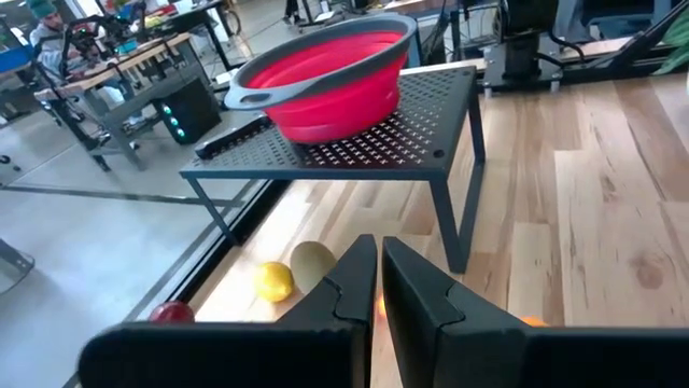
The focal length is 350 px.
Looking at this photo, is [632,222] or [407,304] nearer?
[407,304]

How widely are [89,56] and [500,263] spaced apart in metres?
3.891

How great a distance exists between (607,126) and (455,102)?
1.101ft

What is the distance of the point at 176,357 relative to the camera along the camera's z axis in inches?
1.37

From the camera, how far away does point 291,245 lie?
0.514m

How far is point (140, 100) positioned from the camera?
3.297 metres

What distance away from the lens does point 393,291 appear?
87mm

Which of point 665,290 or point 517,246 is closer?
point 665,290

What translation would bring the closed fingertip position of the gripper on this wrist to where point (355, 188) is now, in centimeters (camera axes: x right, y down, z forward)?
(0.5, -3.2, 48.0)

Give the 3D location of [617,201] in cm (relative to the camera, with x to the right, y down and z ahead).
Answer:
(33.4, 0.6, 42.5)

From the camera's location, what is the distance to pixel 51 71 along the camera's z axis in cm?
312.7

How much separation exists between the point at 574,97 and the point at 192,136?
11.440 feet

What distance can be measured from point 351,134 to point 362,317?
1.057 ft

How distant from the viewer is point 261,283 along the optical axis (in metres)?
0.427

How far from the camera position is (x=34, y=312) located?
1945 mm

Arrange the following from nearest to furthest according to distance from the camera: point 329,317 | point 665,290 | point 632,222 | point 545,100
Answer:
1. point 329,317
2. point 665,290
3. point 632,222
4. point 545,100

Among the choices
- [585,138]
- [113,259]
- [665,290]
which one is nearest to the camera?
[665,290]

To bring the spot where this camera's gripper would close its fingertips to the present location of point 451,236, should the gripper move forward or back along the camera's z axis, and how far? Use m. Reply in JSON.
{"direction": "forward", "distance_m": 0.236}

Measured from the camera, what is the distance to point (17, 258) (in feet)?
7.752

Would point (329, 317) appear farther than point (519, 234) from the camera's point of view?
No

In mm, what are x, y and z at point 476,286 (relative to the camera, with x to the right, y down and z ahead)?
(143, 99, 383)

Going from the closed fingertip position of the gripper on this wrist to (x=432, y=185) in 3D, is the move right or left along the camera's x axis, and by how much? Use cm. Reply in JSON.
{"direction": "right", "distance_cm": 6.7}

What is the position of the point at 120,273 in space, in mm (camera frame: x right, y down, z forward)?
(-1336, 455, 2034)

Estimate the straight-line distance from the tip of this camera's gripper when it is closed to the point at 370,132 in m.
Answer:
0.287

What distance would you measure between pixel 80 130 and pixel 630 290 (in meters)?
4.371

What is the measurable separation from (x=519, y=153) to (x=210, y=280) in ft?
1.675

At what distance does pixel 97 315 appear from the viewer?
1.793m
